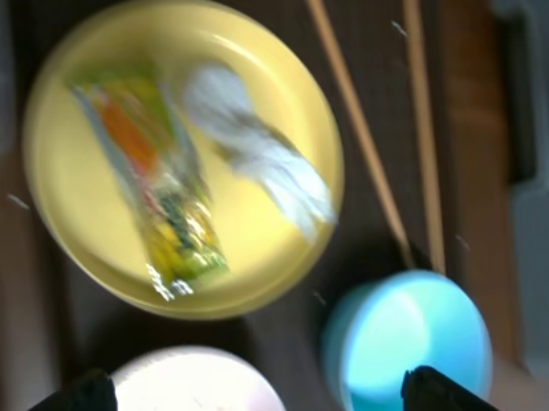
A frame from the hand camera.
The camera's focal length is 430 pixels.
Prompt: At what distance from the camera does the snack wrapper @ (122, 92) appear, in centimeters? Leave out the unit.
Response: 24.2

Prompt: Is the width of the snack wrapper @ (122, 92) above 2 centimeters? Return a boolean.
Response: true

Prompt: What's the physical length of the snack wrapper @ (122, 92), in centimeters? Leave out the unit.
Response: 13.2

